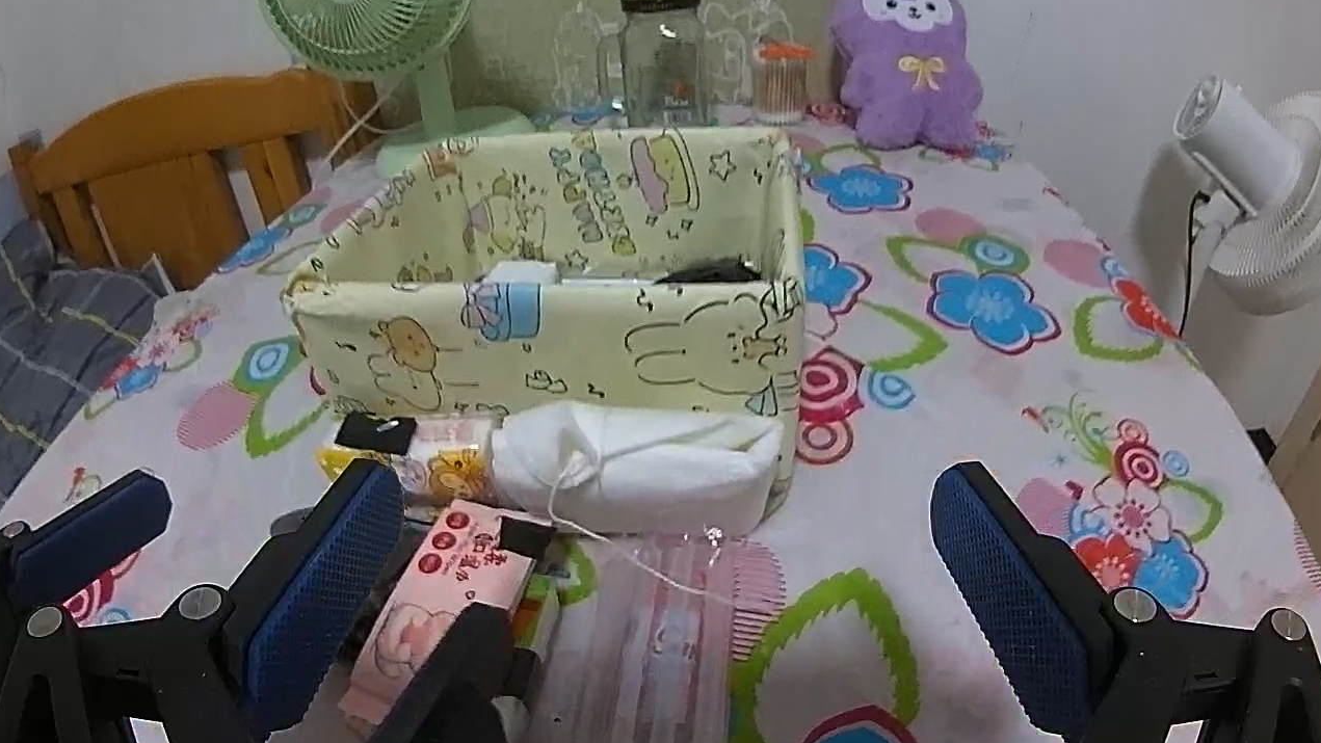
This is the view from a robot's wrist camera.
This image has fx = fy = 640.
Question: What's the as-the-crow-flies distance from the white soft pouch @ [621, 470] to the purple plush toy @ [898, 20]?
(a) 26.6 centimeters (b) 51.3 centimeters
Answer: (b) 51.3 centimeters

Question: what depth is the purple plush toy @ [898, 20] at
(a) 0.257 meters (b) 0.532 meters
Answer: (b) 0.532 meters

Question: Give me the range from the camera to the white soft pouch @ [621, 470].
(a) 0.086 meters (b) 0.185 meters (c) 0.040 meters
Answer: (b) 0.185 meters

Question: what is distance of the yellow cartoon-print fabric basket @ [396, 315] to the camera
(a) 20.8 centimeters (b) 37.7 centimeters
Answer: (a) 20.8 centimeters

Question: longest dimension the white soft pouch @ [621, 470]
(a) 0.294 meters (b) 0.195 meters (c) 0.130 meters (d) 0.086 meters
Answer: (d) 0.086 meters

